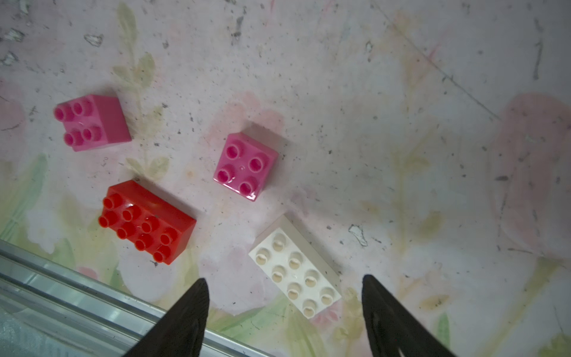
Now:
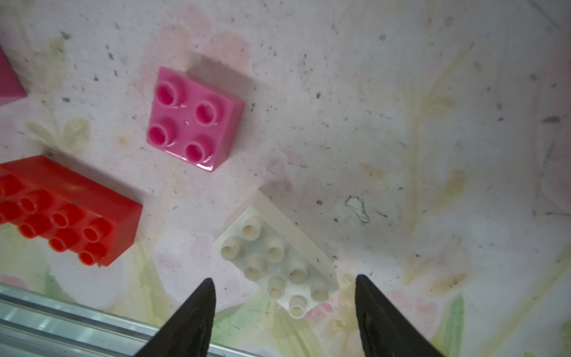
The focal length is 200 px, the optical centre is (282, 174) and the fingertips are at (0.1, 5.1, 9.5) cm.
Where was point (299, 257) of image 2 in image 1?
[312, 268]
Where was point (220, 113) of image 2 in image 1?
[265, 164]
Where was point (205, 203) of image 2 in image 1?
[243, 222]
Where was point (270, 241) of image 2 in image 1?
[291, 254]
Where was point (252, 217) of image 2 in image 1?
[279, 235]
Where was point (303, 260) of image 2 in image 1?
[315, 270]
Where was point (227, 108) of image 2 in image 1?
[270, 161]
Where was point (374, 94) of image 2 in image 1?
[370, 153]
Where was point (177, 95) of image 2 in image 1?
[239, 153]
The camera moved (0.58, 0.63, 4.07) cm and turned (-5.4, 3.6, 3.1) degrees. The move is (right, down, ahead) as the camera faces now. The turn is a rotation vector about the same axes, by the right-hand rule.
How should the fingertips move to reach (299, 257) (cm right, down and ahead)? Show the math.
Match in image 1: (312, 268)
Lens distortion: small, but non-square pixels can throw off triangulation
Depth by eye ≈ 10.0 cm
Right of the camera ≈ 0.8 cm
Down from the camera ≈ 3.9 cm
From the fingertips = (right, down, depth) - fingertips = (0.8, 3.9, 10.0) - (0.1, 5.1, 9.5) = (0.7, -1.2, 0.5) cm
Between the fingers? maybe
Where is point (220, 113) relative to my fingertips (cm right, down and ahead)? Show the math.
Match in image 1: (265, 164)
Lens distortion: small, but non-square pixels can throw off triangulation
Depth by eye ≈ 8.1 cm
Right of the camera ≈ -2.5 cm
Down from the camera ≈ -2.3 cm
From the fingertips = (right, down, depth) - fingertips = (-2.5, -2.3, 8.1) - (0.1, 5.1, 9.5) = (-2.6, -7.4, -1.4) cm
Between the fingers? no
